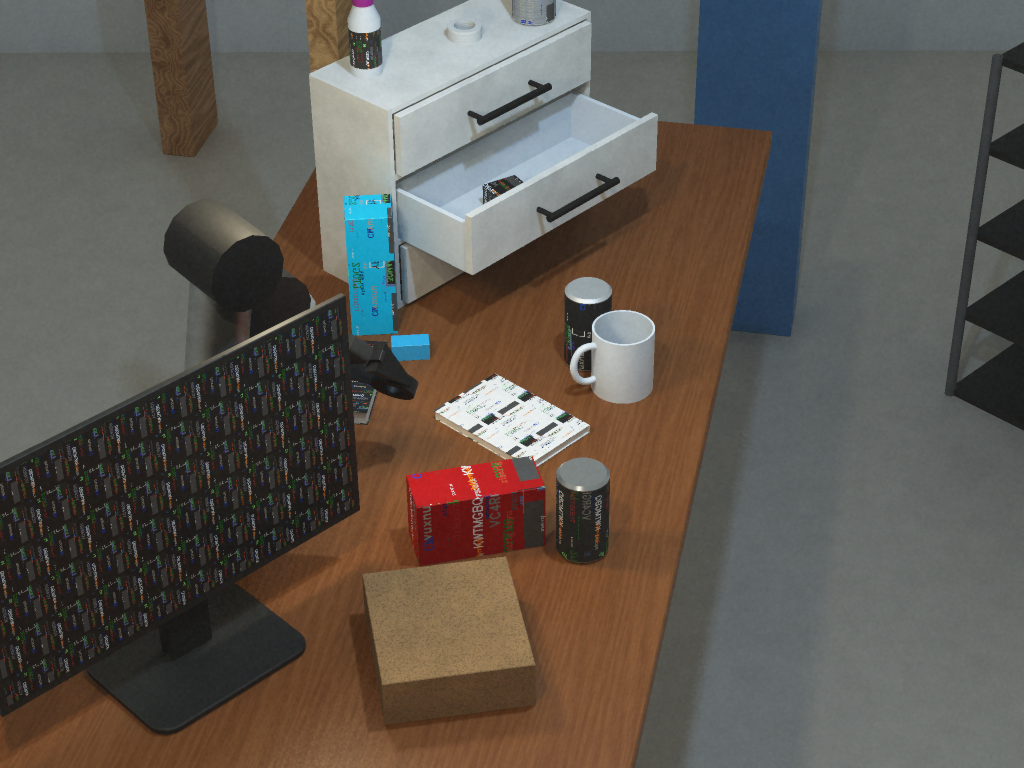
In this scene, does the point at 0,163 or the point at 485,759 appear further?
the point at 0,163

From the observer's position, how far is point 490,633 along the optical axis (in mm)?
2338

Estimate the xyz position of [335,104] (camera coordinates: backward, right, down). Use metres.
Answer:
(-2.890, -0.251, -0.398)

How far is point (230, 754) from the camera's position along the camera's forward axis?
2.274 meters

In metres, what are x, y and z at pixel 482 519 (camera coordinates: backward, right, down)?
(-2.513, -0.036, 0.168)

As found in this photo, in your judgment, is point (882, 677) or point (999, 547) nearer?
point (882, 677)

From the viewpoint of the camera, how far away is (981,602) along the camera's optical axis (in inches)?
150.86

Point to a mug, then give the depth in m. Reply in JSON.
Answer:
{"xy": [619, 357], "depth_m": 2.764}

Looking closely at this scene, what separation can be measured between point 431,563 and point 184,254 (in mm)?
509

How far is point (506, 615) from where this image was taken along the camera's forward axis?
7.752ft

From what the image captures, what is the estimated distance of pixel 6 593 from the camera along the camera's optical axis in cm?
213.5

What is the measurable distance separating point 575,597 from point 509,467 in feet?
0.608

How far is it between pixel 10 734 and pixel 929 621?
200.8cm

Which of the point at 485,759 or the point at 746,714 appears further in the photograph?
the point at 746,714

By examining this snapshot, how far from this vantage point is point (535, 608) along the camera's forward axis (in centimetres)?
246.7

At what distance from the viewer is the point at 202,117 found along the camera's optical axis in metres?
5.268

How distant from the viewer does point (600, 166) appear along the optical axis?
2.989m

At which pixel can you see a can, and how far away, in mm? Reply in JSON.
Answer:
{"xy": [582, 510], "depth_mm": 2480}

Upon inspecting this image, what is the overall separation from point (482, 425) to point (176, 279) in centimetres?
218.3
